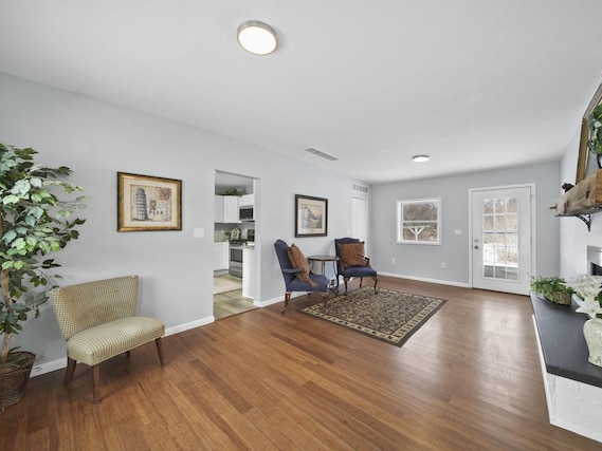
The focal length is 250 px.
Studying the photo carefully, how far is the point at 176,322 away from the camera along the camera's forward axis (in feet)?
9.80

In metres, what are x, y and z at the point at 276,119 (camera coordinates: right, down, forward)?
(-0.27, -1.21, 2.85)

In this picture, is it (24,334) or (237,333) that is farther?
(237,333)

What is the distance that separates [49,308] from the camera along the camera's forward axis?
2.26 meters

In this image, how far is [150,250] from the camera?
9.13 feet

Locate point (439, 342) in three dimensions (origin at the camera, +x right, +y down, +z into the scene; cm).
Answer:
(152, 128, 262)

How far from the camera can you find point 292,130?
3146mm

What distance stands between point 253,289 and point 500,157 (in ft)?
15.3

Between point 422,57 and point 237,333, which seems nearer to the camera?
point 422,57

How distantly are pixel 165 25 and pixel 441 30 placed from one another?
1.68 meters

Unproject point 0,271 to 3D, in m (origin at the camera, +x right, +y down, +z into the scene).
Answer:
(-2.07, 0.32, 1.83)

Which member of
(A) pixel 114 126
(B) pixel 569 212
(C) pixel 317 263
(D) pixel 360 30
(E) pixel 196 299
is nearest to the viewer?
(D) pixel 360 30

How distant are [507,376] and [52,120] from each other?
4.50m

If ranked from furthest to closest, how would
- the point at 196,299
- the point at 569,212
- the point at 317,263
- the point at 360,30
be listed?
the point at 317,263 → the point at 196,299 → the point at 569,212 → the point at 360,30

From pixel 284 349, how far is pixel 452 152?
3.66 m

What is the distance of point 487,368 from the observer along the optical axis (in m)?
2.14

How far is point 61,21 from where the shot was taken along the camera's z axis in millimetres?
1556

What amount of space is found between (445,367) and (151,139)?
3.73 metres

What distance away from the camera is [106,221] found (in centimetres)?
250

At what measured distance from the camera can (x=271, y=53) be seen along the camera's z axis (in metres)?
1.74

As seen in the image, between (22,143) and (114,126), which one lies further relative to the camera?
(114,126)

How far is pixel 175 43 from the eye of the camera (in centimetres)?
170

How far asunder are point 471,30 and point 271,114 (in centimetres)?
185
